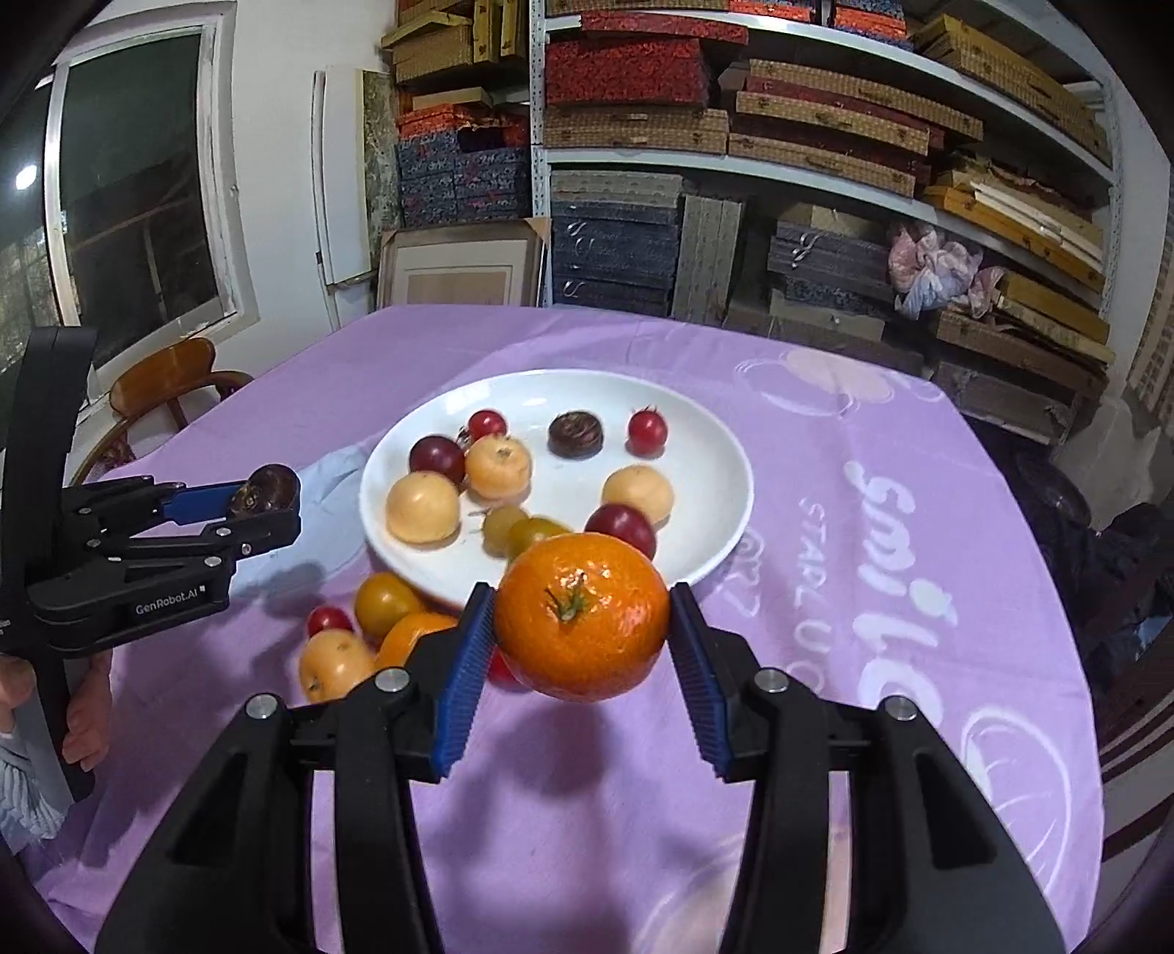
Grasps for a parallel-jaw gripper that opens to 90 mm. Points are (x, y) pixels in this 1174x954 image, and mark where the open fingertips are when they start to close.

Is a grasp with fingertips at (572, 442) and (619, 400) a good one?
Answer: No

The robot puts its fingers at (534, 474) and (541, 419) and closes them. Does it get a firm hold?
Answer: No

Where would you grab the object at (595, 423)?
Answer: [[536, 443], [615, 443]]

